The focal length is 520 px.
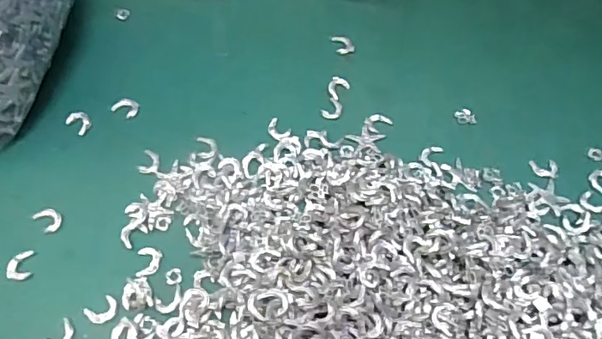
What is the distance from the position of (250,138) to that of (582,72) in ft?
0.931

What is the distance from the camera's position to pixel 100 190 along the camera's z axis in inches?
13.96

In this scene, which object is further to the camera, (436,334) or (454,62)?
(454,62)

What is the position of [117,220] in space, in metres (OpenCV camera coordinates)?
(-0.123, 0.034, 0.344)

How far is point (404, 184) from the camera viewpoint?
36.2cm

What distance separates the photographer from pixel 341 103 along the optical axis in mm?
401

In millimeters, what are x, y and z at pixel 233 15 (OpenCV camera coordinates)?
(-57, -130, 432)

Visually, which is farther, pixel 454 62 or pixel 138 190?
pixel 454 62

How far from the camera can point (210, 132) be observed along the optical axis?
14.97 inches

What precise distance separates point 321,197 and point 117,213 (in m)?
0.137

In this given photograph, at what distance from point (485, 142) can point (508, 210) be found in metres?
0.061

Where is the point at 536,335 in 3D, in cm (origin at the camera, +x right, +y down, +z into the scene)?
(13.4, 9.4, 29.6)

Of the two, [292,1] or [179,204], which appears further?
[292,1]

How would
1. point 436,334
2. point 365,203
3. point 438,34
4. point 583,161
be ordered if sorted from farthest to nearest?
point 438,34 > point 583,161 > point 365,203 > point 436,334

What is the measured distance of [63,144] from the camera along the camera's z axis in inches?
14.54

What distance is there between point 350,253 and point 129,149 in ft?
0.574

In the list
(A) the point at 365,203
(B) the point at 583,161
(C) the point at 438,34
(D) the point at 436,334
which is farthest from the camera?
(C) the point at 438,34

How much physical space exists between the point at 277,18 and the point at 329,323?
0.849 feet

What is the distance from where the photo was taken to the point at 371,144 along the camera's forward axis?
0.382 metres

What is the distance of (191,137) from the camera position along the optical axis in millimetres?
378

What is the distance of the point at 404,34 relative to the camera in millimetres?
431

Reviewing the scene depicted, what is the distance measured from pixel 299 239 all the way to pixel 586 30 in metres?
0.328

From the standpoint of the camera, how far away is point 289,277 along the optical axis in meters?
0.320
